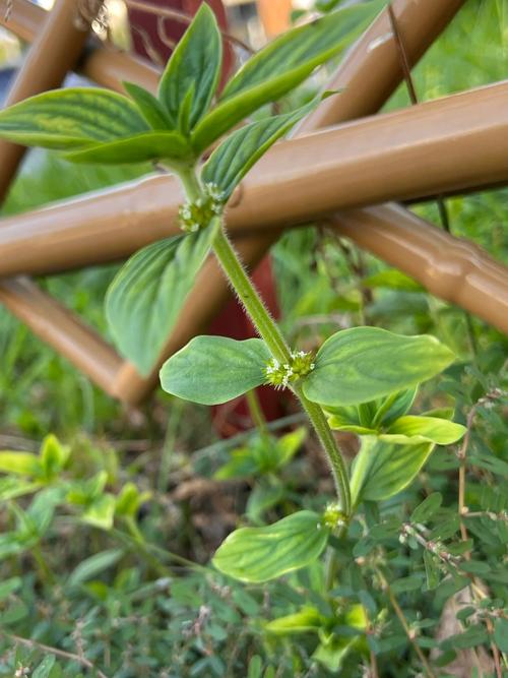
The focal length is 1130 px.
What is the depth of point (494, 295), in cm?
38.8
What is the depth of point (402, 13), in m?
0.400
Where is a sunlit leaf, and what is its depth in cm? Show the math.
Location: (153, 295)
Opposite edges: (122, 354), (210, 226)
Size in pixels = √((210 − 122)² + (354 − 226)²) = 155 px
Physical size ≈ 3.8 cm
Distance from the camera = focal length × physical size ÷ size in pixels = 1130 × 3.8 ÷ 155 = 27.7 cm
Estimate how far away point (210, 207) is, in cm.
30.6
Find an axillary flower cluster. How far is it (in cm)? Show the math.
Location: (289, 369)
Opposite edges: (266, 379), (313, 358)
Size in pixels = √((313 − 266)² + (379 − 358)²) = 51 px
Physical size ≈ 1.5 cm
Distance from the camera = focal length × physical size ÷ size in pixels = 1130 × 1.5 ÷ 51 = 33.2 cm
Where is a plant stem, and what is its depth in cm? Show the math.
Location: (273, 342)
Opposite edges: (185, 171), (350, 515)
Size in pixels = √((350 − 185)² + (515 − 171)²) = 382 px
Physical size ≈ 10.6 cm
Distance from the camera = focal length × physical size ÷ size in pixels = 1130 × 10.6 ÷ 382 = 31.4 cm
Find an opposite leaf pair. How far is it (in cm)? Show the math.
Location: (327, 376)
Opposite edges: (161, 374), (453, 358)
Size in pixels = √((453 − 161)² + (374 − 358)²) = 292 px
Physical size ≈ 8.1 cm
Distance from the camera = focal length × physical size ÷ size in pixels = 1130 × 8.1 ÷ 292 = 31.3 cm
